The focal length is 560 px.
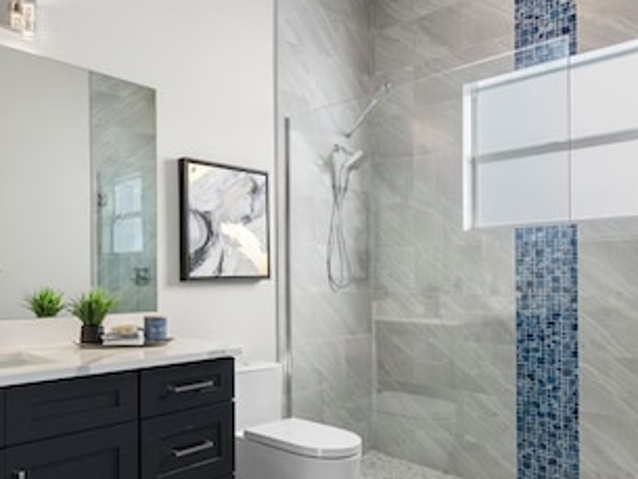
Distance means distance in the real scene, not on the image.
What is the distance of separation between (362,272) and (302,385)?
2.38 ft

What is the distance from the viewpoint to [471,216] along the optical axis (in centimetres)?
304

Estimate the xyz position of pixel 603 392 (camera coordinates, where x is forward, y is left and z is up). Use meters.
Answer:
(2.97, -1.31, -0.74)

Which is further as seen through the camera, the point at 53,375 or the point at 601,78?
the point at 601,78

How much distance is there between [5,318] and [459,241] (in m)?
2.18

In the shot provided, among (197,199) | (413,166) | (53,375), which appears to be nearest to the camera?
(53,375)

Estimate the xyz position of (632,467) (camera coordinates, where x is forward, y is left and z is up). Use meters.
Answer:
(2.88, -1.40, -1.07)

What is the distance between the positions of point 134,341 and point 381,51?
107 inches

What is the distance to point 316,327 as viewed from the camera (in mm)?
3239

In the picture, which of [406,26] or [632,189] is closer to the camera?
[632,189]

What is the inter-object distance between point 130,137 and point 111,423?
4.28 ft

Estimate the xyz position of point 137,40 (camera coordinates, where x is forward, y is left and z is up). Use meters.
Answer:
(2.48, 0.82, 0.89)

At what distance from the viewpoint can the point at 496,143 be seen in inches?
117

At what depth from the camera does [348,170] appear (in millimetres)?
3372

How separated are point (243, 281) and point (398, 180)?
0.99 m

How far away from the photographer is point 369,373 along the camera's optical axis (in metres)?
3.25

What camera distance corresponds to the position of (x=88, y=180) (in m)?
2.21

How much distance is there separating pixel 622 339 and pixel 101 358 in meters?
2.43

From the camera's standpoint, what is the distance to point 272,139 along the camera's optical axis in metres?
3.19

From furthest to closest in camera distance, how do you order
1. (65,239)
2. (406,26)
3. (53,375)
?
1. (406,26)
2. (65,239)
3. (53,375)

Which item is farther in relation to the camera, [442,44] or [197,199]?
[442,44]

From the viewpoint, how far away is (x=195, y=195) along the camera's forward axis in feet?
8.72

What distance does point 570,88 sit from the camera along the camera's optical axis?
10.00ft
